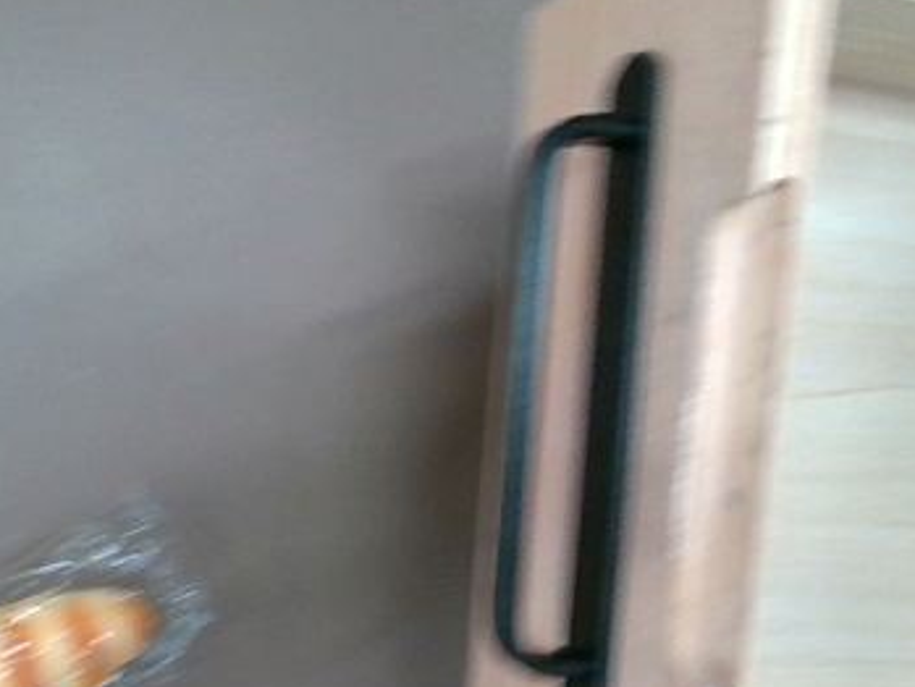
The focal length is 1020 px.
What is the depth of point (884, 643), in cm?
41.5
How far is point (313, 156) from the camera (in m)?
0.51
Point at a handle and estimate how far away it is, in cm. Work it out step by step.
Pixel: (622, 132)
Edges: (552, 675), (590, 115)
Apparent size = √((590 − 552)² + (675 − 115)²) = 561 px
Actual size ≈ 16.6 cm
Distance from the camera = focal length × actual size / apparent size = 1020 × 16.6 / 561 = 30.2 cm
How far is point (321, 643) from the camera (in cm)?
54.3
